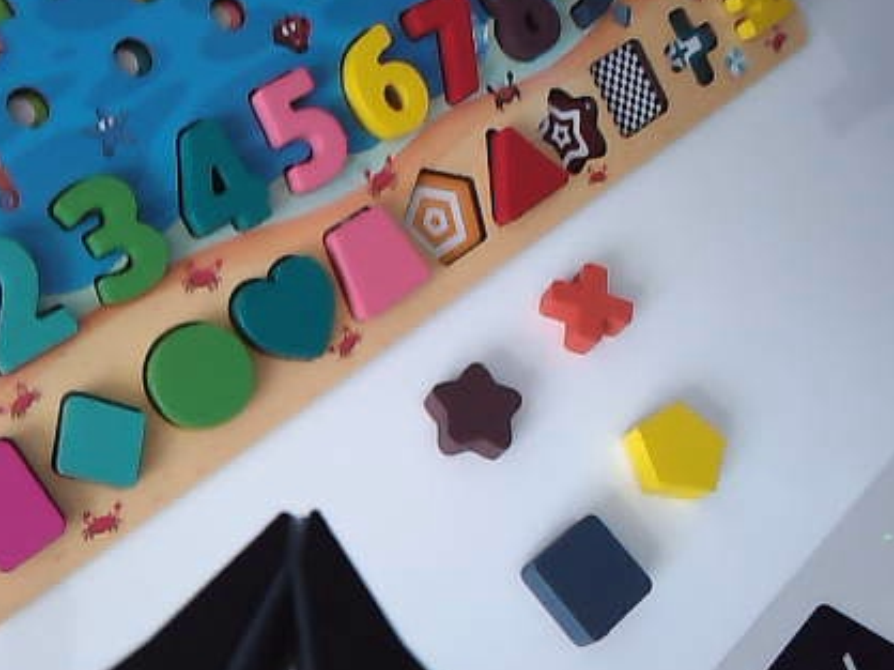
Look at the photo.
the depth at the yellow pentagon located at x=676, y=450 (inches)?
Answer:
About 14.3in.
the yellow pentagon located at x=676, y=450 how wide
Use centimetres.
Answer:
It measures about 3.8cm.
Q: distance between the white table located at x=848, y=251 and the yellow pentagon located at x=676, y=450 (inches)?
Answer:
Close to 5.4in.
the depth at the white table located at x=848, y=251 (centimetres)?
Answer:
Looks like 42.2cm.
